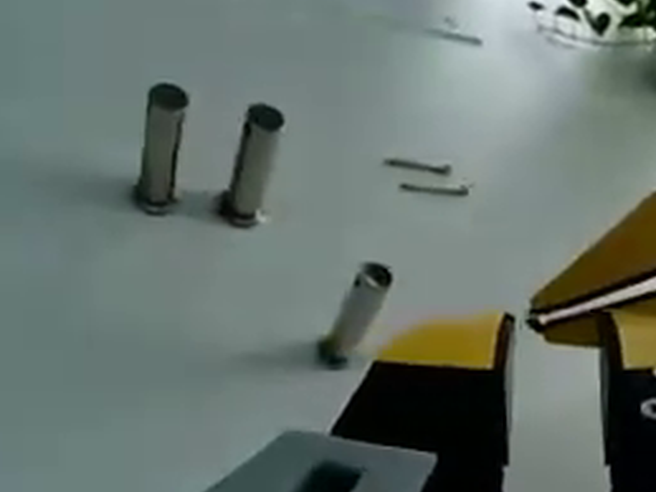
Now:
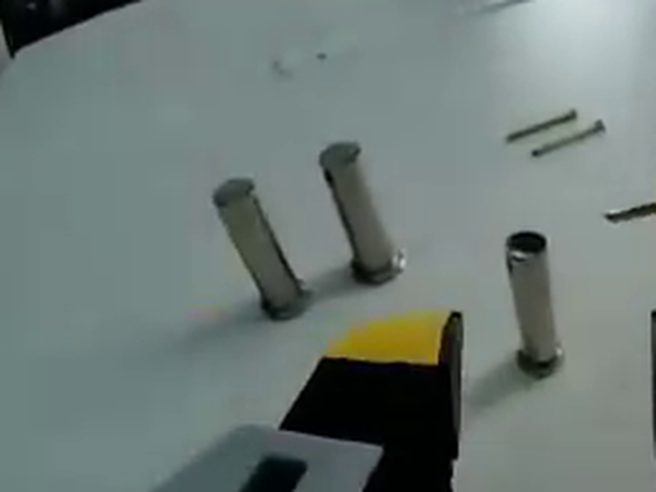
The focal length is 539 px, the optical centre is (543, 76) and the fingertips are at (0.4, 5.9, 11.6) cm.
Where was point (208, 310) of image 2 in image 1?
[86, 172]
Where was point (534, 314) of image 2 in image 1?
[352, 325]
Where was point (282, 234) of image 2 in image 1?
[182, 146]
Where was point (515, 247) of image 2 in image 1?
[370, 274]
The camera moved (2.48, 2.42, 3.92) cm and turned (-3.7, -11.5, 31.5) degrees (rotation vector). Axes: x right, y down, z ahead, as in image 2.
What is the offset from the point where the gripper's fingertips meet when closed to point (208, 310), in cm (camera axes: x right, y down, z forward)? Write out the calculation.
Match in image 1: (86, 172)
Lens distortion: too large to triangulate
Depth by eye ~ 19.8 cm
Right of the camera ~ -15.6 cm
Down from the camera ~ 10.9 cm
Offset = (right, down, depth) - fingertips = (-15.6, 10.9, 19.8) - (0.4, 5.9, 11.6) = (-16.0, 5.0, 8.2) cm
Between the fingers? no
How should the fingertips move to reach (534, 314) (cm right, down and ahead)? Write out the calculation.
Match in image 1: (352, 325)
Lens distortion: large, but it mostly cancels out here
Without the rotation = (352, 325) rotated by (3.7, 11.5, -31.5) degrees = (604, 311)
Disparity in x = 604 - 534 = 70 px
Pixels from centre = 604 - 543 = 61 px
Depth = (focal length * move right - pixels from centre * move ahead) / disparity = (539 * 2.48 - 61 * 3.92) / 70 = (1336.72 - 239.12) / 70 = 1097.6 / 70 = 15.7 cm
Right of the camera ~ -0.3 cm
Down from the camera ~ 7.5 cm
Offset = (right, down, depth) - fingertips = (-0.3, 7.5, 15.7) - (0.4, 5.9, 11.6) = (-0.7, 1.6, 4.1) cm
Between the fingers? no
